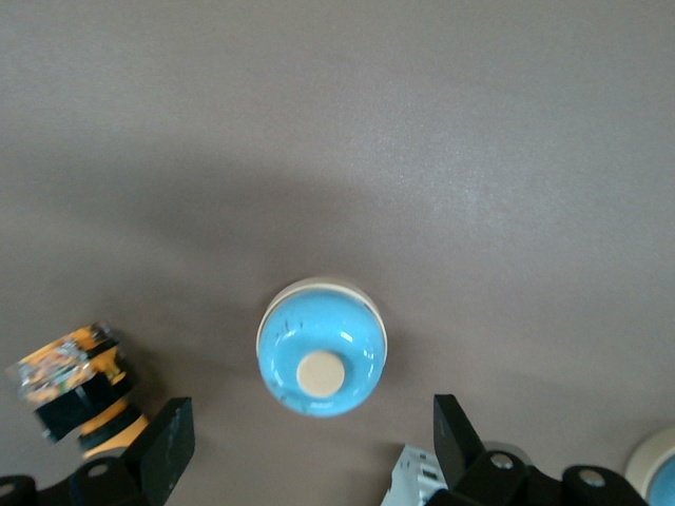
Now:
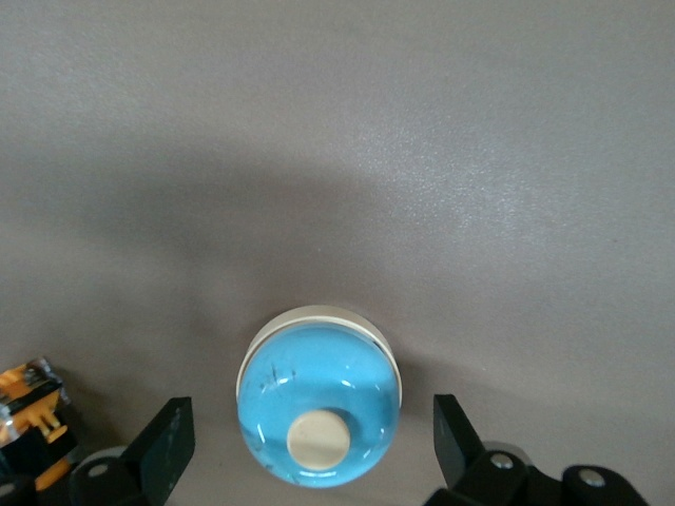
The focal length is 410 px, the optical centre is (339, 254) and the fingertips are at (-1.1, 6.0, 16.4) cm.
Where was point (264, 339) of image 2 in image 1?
[278, 303]
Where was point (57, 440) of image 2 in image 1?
[118, 383]
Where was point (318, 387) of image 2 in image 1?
[321, 335]
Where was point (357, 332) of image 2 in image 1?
[351, 296]
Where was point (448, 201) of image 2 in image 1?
[423, 193]
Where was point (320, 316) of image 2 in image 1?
[321, 284]
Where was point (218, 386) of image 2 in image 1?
[242, 343]
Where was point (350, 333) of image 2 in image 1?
[345, 297]
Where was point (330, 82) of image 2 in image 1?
[327, 100]
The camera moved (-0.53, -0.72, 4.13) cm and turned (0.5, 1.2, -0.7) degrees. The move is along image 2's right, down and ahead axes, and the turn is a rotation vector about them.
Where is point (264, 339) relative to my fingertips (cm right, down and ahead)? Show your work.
Match in image 1: (278, 303)
Lens distortion: small
Corrected for the turn = (278, 303) rotated by (-0.5, -1.2, 0.7) degrees = (269, 306)
Parallax in y = 306 - 339 = -33 px
Pixels from centre = 306 - 254 = 52 px
Depth = (focal length × move down - pixels from centre × move ahead) / parallax = (410 × (-0.72) - 52 × 4.13) / (-33) = (-295.2 - 214.76) / (-33) = -509.96 / (-33) = 15.5 cm
Right of the camera = (x - centre x) × depth / focal length = (264 - 339) × 15.5 / 410 = -2.8 cm
Down from the camera = (y - centre y) × depth / focal length = (339 - 254) × 15.5 / 410 = 3.2 cm
Offset = (right, down, depth) - fingertips = (-2.8, 3.2, 15.5) - (-1.1, 6.0, 16.4) = (-1.7, -2.8, -0.9) cm
Between the fingers? no
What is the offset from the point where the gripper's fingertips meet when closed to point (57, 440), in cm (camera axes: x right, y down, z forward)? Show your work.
Match in image 1: (118, 383)
Lens distortion: small
Corrected for the turn = (118, 383) rotated by (-0.5, -1.2, 0.7) degrees = (105, 386)
Parallax in y = 386 - 440 = -54 px
Pixels from centre = 386 - 254 = 132 px
Depth = (focal length × move down - pixels from centre × move ahead) / parallax = (410 × (-0.72) - 132 × 4.13) / (-54) = (-295.2 - 545.16) / (-54) = -840.36 / (-54) = 15.6 cm
Right of the camera ≈ -10.9 cm
Down from the camera ≈ 7.2 cm
Offset = (right, down, depth) - fingertips = (-10.9, 7.2, 15.6) - (-1.1, 6.0, 16.4) = (-9.8, 1.2, -0.8) cm
Between the fingers? no
